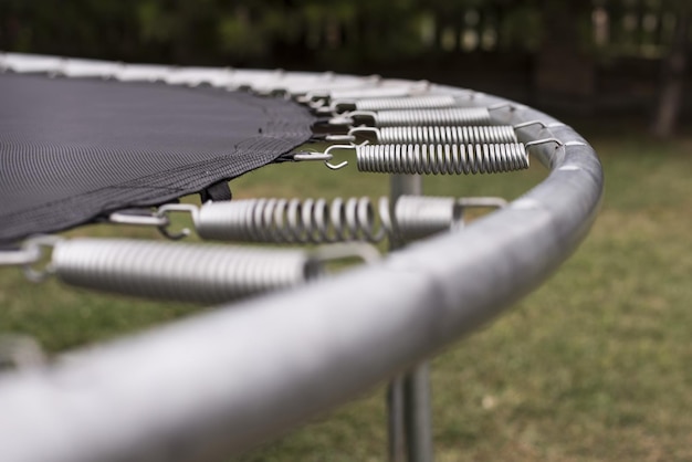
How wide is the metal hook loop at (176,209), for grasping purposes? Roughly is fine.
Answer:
Close to 2 cm.
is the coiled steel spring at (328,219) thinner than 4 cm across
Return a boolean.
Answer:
true
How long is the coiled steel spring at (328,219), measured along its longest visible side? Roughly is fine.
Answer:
Around 17 cm long.
